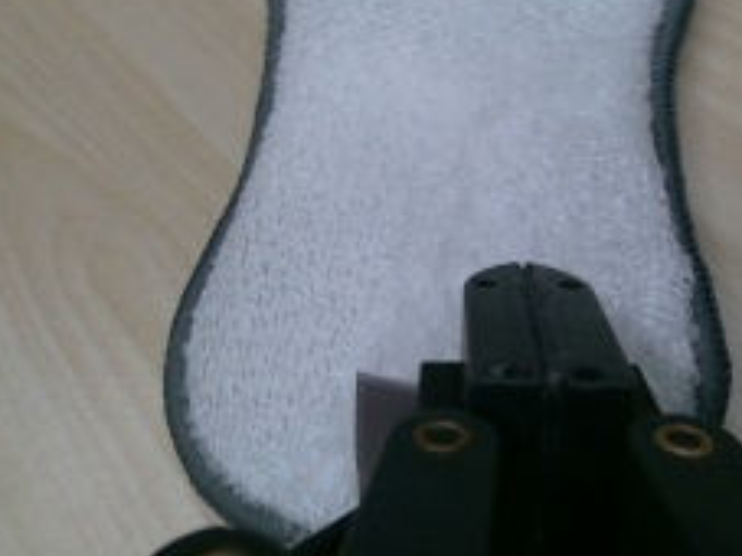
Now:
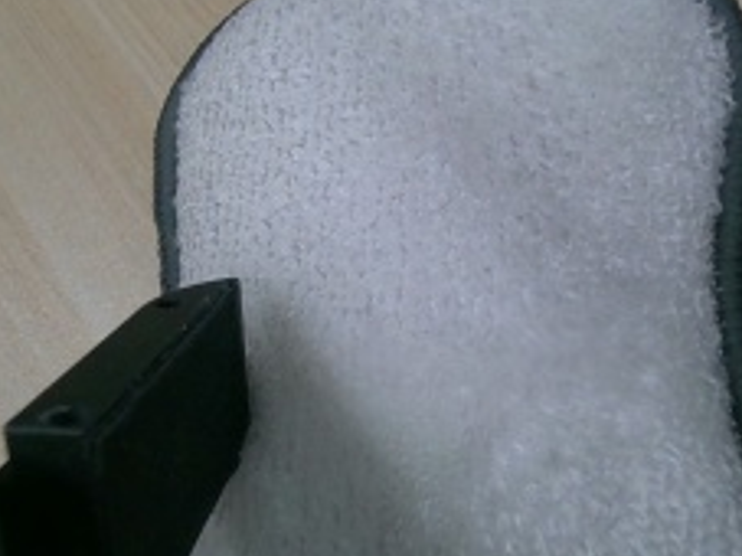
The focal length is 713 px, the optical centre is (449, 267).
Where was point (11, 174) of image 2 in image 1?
[141, 53]
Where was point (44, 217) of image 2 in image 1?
[168, 76]
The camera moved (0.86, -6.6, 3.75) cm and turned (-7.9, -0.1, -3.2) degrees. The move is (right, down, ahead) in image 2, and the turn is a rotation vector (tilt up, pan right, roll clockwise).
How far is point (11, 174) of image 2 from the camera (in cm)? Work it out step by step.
Match in image 1: (141, 53)
Lens distortion: small
Corrected for the turn = (141, 53) rotated by (7.9, 0.1, 3.2) degrees = (141, -78)
Shift in y = -78 - 174 = -252 px
Pixels from centre = -78 - 267 = -345 px
Depth = (focal length * move down - pixels from centre * move ahead) / shift = (713 * (-6.6) - (-345) * 3.75) / (-252) = (-4705.8 - (-1293.75)) / (-252) = -3412.05 / (-252) = 13.5 cm
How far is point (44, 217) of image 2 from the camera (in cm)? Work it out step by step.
Match in image 1: (168, 76)
Lens distortion: small
Corrected for the turn = (168, 76) rotated by (7.9, 0.1, 3.2) degrees = (170, -50)
Shift in y = -50 - 217 = -267 px
Pixels from centre = -50 - 267 = -317 px
Depth = (focal length * move down - pixels from centre * move ahead) / shift = (713 * (-6.6) - (-317) * 3.75) / (-267) = (-4705.8 - (-1188.75)) / (-267) = -3517.05 / (-267) = 13.2 cm
